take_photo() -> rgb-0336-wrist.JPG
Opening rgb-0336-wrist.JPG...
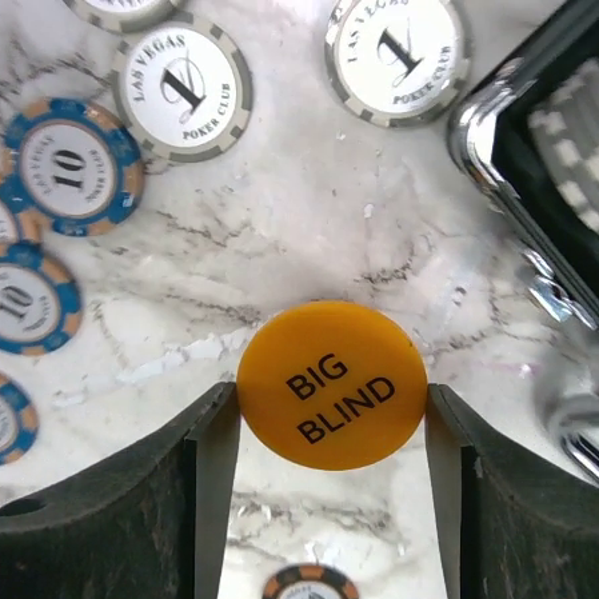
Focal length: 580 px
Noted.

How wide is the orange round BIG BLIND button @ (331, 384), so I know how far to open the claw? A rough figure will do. 5 cm
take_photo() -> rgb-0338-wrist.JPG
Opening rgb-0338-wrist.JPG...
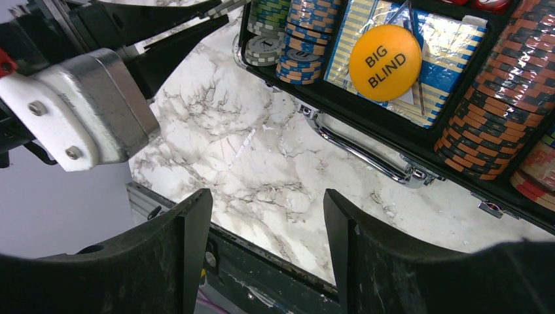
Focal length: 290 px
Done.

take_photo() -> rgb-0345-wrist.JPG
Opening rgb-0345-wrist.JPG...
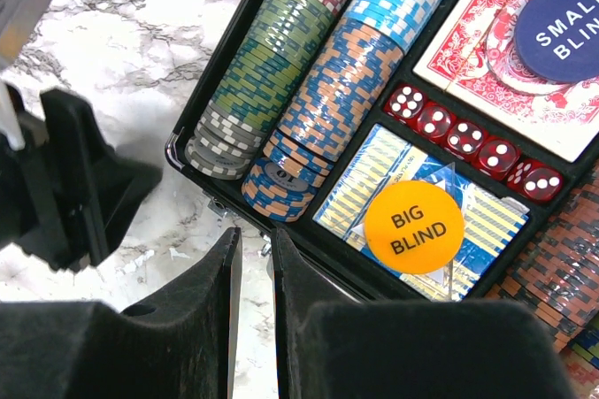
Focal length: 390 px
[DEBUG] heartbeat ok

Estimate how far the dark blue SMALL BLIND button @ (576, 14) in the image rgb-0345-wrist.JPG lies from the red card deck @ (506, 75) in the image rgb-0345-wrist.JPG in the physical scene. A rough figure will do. 4 cm
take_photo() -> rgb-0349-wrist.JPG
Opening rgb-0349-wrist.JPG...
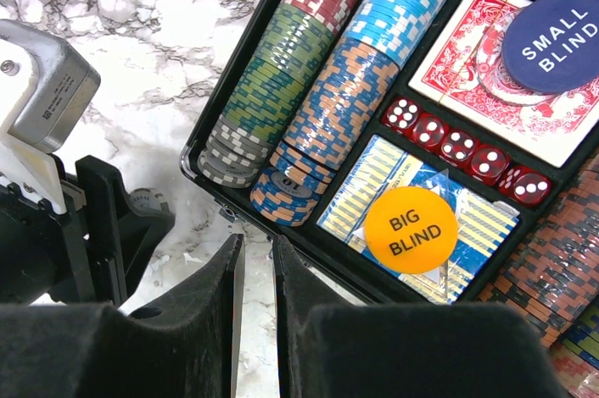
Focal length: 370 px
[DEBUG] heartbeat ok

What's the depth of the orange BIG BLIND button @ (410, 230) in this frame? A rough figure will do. 20 cm
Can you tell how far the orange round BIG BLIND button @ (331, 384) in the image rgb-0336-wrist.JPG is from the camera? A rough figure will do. 15 cm
